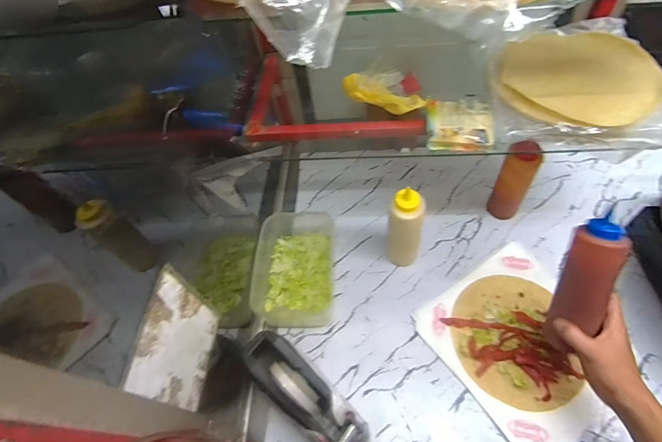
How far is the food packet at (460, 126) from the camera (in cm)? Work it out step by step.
Edge pixels: (426, 126), (493, 126)
Real size ~ 10.1 cm
Size in the image = 493 - 426 = 67 px
Focal length ~ 360 px
Distance from the camera = focal length * real size / size in the image = 360 * 10.1 / 67 = 54.3 cm
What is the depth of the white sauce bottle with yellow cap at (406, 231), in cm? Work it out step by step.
Edge pixels: (410, 187), (399, 266)
Real size ~ 14.1 cm
Size in the image = sqrt((410 - 399)**2 + (266 - 187)**2) = 80 px
Distance from the camera = focal length * real size / size in the image = 360 * 14.1 / 80 = 63.5 cm
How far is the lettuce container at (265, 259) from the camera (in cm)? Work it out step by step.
Edge pixels: (291, 213), (291, 328)
Real size ~ 21.7 cm
Size in the image = 328 - 213 = 115 px
Distance from the camera = focal length * real size / size in the image = 360 * 21.7 / 115 = 67.9 cm
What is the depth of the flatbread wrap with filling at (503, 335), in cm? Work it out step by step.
Edge pixels: (481, 278), (545, 411)
Real size ~ 24.4 cm
Size in the image = sqrt((545 - 481)**2 + (411 - 278)**2) = 148 px
Distance from the camera = focal length * real size / size in the image = 360 * 24.4 / 148 = 59.4 cm
